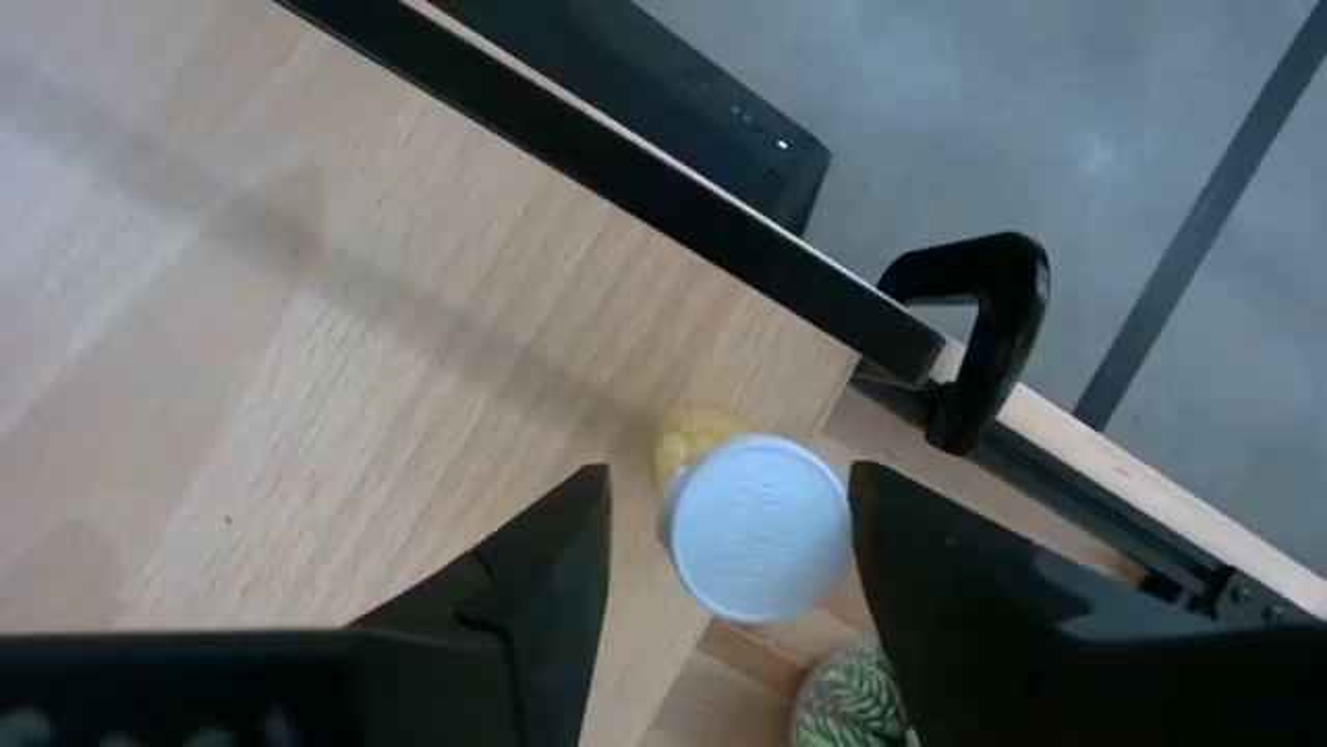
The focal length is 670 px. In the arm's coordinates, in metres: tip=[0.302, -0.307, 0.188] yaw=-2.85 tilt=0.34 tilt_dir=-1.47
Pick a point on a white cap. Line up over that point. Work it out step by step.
White cap: at (757, 528)
Going straight down, the gripper lands at: (742, 487)
Error right in the picture ≈ -0.001 m
Error up in the picture ≈ -0.003 m
Picture right, in the arm's axes = (cos(yaw), sin(yaw)) = (cos(-2.85), sin(-2.85)) = (-0.958, -0.287)
Picture up, in the arm's axes = (-sin(yaw), cos(yaw)) = (0.287, -0.958)
Move = error right · picture right + error up · picture up = -0.001 · (-0.958, -0.287) + (-0.003) · (0.287, -0.958) = (0.000, 0.003) m
Target = tip + move = (0.302, -0.307) + (0.000, 0.003) = (0.302, -0.304) m
Length of the move = √(0.000² + 0.003²) = 0.003 m
Lined up before moving (within 0.02 m)? 0.003 < 0.02, so yes
